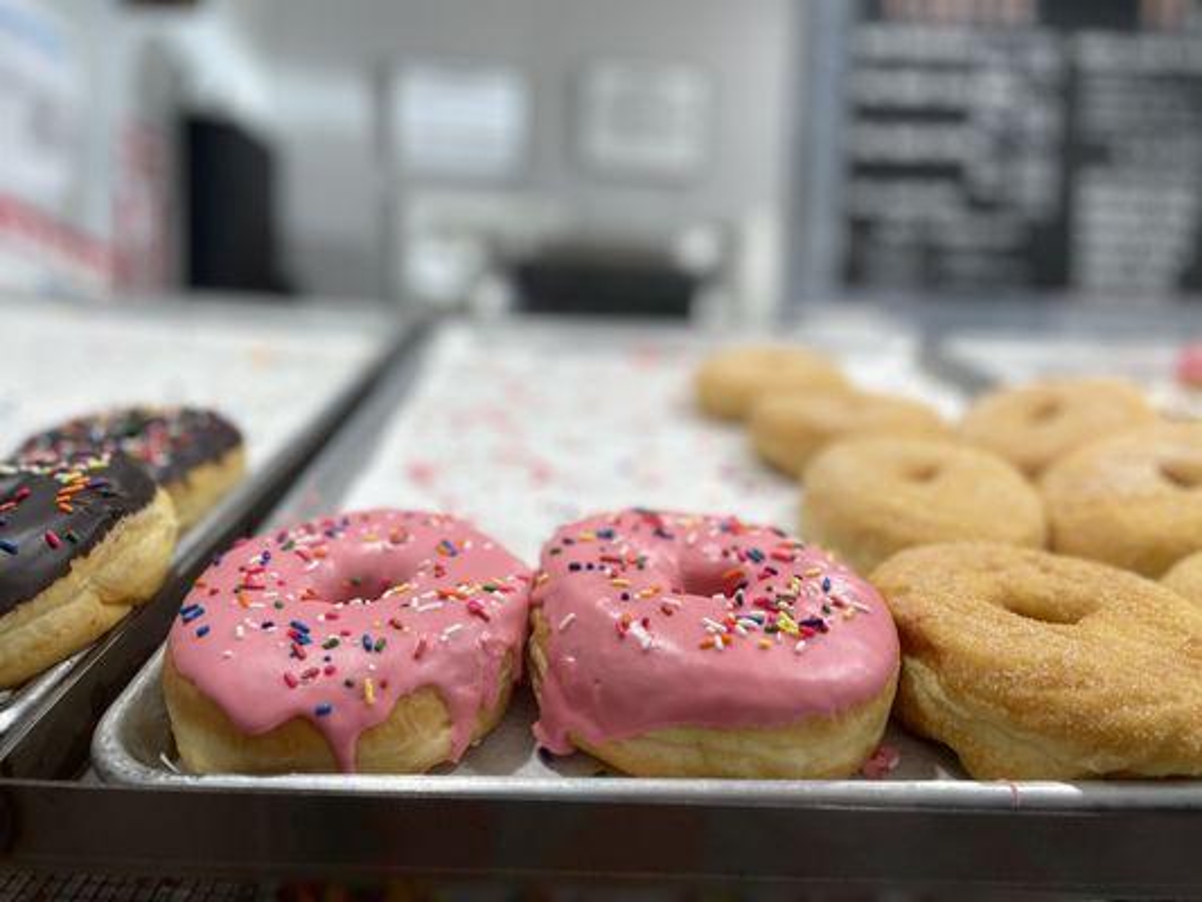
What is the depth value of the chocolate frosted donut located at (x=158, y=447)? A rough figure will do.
~614 millimeters

